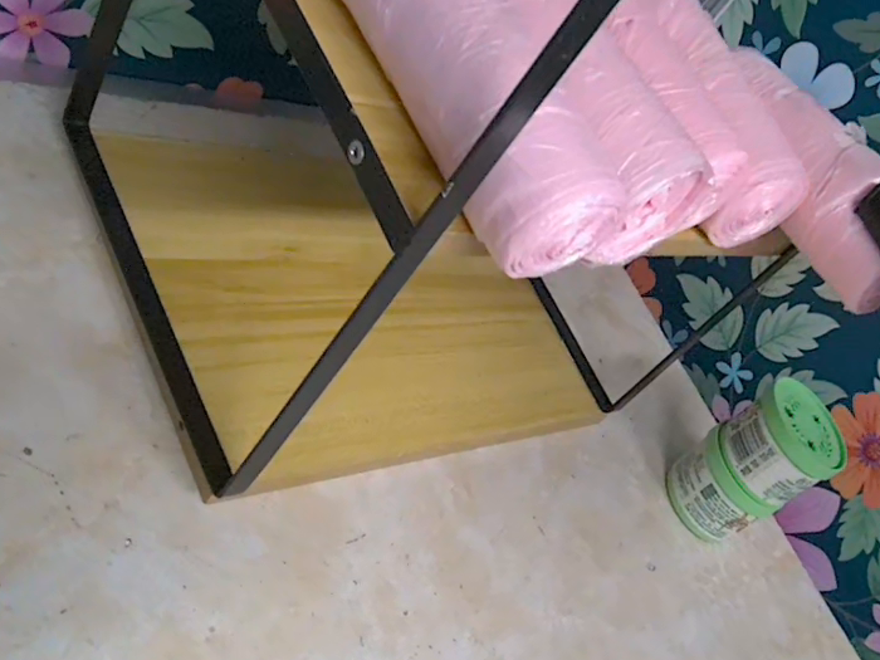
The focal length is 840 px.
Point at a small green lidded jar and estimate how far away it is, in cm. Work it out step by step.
Position in the image: (753, 462)
Opposite edges: (686, 527), (825, 405)
Apparent size = sqrt((825 - 686)^2 + (527 - 405)^2) = 185 px
Physical size: about 12.1 cm
Distance = focal length * physical size / apparent size = 840 * 12.1 / 185 = 54.9 cm
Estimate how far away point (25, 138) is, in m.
0.418
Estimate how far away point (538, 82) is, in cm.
23.4
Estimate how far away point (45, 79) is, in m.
0.462
